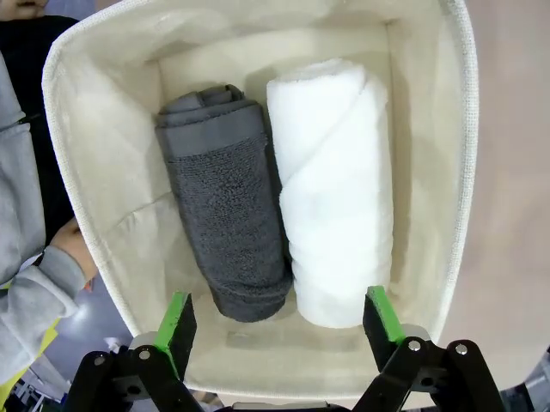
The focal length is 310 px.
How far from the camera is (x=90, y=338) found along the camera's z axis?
2011 millimetres

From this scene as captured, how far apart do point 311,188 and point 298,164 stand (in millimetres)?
18

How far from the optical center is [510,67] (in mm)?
203

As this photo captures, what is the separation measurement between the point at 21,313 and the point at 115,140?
0.294 meters

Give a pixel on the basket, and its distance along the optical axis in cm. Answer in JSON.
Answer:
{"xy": [85, 120], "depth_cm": 17.0}

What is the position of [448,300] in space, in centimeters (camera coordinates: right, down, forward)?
(10.2, 5.3, 15.9)

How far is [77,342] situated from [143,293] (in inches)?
103.45

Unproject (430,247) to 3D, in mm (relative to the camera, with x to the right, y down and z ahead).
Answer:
(112, 26, 203)

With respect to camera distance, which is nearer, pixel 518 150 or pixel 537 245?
pixel 518 150

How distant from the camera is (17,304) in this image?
0.288m

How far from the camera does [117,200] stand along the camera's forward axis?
20.5 cm

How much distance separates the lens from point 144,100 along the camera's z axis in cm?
21.7

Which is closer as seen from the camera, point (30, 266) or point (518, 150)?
point (518, 150)

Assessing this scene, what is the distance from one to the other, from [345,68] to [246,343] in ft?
0.805

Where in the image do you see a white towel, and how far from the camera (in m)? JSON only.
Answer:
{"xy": [335, 188], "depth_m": 0.204}

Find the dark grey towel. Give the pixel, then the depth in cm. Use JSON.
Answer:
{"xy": [229, 207], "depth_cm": 22.2}

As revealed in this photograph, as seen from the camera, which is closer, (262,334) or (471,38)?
(471,38)

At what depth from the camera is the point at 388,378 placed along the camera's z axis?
0.084 m

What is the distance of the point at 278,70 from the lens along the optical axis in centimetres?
23.7

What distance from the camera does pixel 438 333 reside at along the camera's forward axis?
171 mm

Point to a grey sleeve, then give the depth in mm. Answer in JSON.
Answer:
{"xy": [33, 297], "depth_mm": 307}
